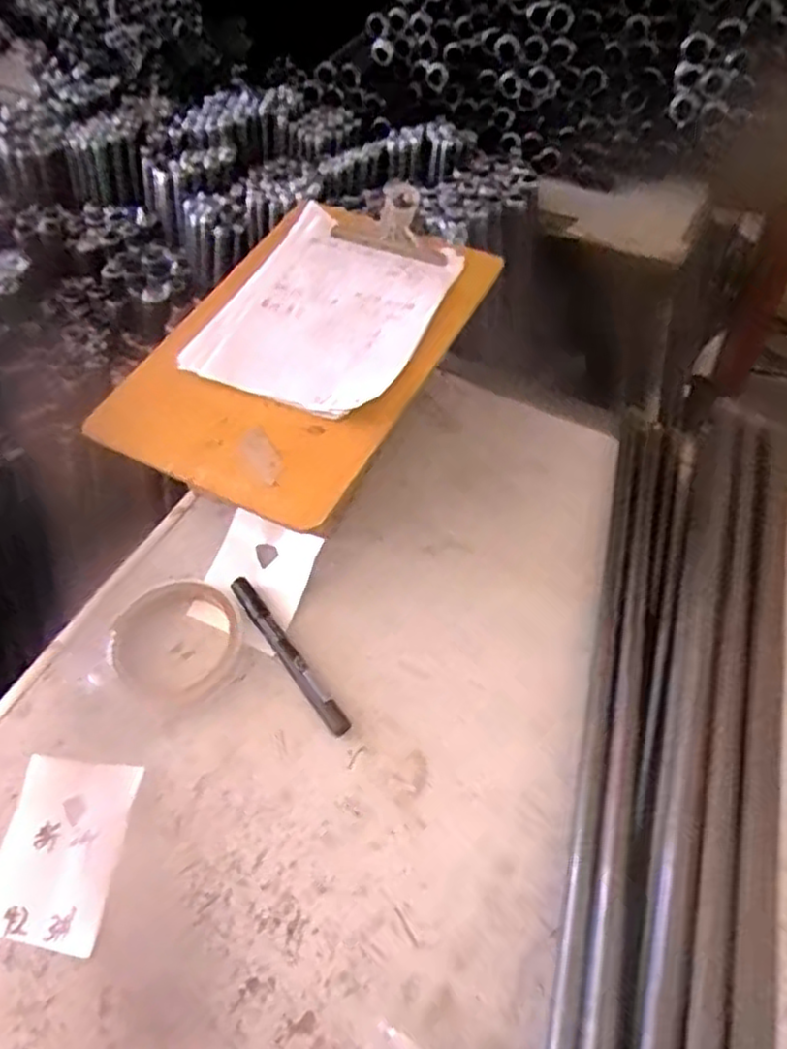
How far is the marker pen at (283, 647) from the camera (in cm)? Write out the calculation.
Edge pixels: (234, 579), (345, 734)
Physical size across the line of sight ≈ 13.4 cm
Apparent size = √((345 - 234)² + (734 - 579)²) = 191 px
Focal length ≈ 730 px
Depth = focal length · physical size / apparent size = 730 · 13.4 / 191 = 51.2 cm
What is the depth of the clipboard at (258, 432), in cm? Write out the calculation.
Edge pixels: (474, 250), (286, 528)
Physical size across the line of sight ≈ 24.5 cm
Apparent size = √((474 - 286)² + (528 - 250)²) = 336 px
Depth = focal length · physical size / apparent size = 730 · 24.5 / 336 = 53.2 cm
